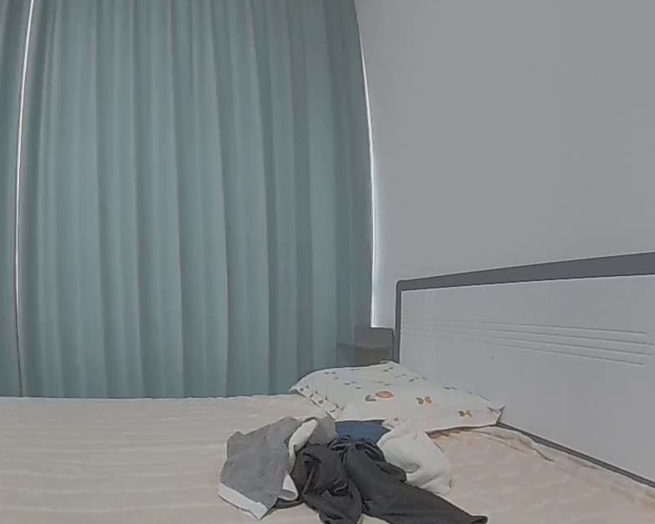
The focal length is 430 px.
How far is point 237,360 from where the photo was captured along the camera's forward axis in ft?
6.379

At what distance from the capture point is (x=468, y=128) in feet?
4.824

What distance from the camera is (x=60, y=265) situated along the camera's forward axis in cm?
172.0

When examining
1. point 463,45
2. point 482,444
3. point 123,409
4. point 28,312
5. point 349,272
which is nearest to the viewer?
point 482,444

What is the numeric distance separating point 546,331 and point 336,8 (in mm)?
2013

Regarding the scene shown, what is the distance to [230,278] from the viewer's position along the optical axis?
197.1cm

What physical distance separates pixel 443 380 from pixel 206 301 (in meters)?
1.081

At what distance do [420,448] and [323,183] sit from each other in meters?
1.571

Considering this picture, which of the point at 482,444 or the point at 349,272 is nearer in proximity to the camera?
the point at 482,444

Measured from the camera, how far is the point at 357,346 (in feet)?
6.711

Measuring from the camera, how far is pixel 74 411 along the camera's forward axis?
1173 mm

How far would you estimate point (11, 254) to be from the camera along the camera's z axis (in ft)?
5.372

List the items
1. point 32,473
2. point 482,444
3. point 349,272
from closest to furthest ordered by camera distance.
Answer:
1. point 32,473
2. point 482,444
3. point 349,272

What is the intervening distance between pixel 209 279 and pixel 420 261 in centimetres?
92.1

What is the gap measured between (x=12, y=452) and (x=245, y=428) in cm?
63.7

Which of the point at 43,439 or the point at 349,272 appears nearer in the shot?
the point at 43,439

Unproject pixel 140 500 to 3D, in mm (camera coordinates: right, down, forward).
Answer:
(-304, 407, 611)

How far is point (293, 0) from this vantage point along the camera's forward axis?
7.341 feet

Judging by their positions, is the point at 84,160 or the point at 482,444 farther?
the point at 84,160

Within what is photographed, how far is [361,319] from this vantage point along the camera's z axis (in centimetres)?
217.0

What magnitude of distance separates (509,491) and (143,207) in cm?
177.0

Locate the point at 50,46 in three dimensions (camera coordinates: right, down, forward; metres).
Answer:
(-1.279, -1.168, 1.806)

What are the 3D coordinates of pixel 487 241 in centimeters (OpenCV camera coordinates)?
(48.9, -7.1, 136.5)
